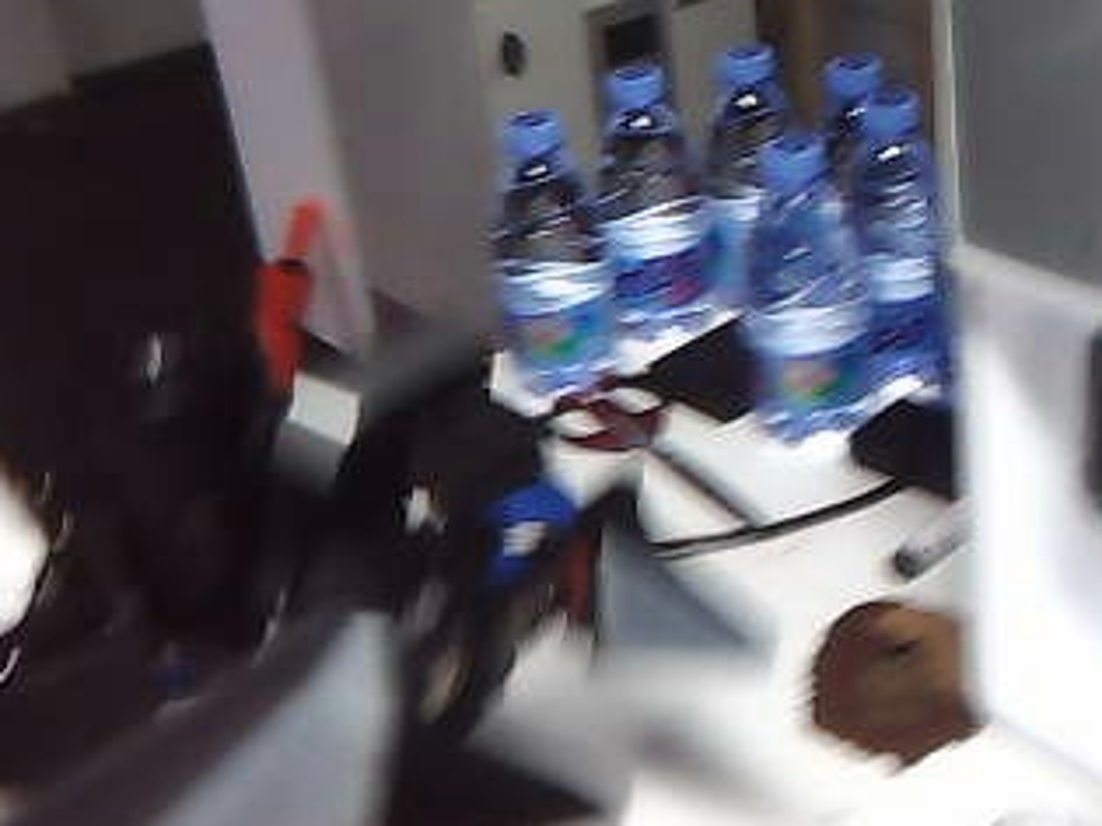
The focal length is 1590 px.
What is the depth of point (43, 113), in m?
3.871
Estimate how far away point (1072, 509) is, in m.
0.617
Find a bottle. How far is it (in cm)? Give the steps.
Location: (806, 281)
Edges: (806, 134), (806, 435)
Size in pixels = 435 - 134 = 301 px
Physical size ≈ 16.4 cm
Distance = focal length × physical size / size in pixels = 1590 × 16.4 / 301 = 86.6 cm
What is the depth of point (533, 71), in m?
2.089
